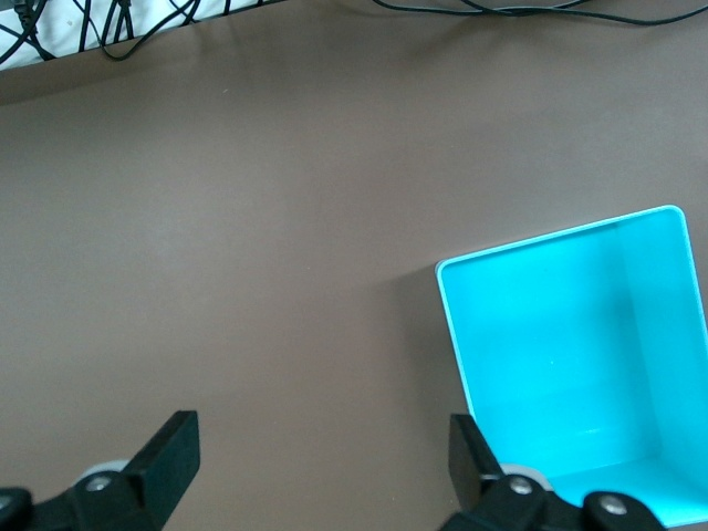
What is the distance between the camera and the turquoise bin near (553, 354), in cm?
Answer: About 52 cm from the camera.
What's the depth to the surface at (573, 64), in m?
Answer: Depth: 0.50 m.
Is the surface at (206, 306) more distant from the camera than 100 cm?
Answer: Nope.
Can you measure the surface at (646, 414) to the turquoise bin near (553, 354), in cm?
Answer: About 14 cm, straight-line.
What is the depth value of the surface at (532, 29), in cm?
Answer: 50 cm, roughly.
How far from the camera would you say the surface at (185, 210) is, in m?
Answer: Depth: 0.53 m.
